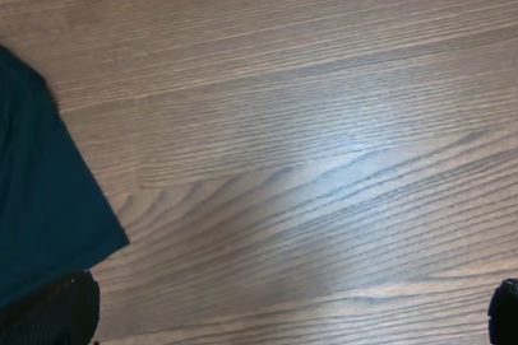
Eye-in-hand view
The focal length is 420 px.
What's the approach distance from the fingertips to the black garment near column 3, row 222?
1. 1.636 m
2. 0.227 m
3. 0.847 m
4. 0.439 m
2.

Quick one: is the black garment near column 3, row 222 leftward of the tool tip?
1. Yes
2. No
1.

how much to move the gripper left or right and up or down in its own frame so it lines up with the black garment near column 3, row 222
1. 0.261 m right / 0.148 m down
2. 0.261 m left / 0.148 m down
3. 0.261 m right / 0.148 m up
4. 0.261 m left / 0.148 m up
2.

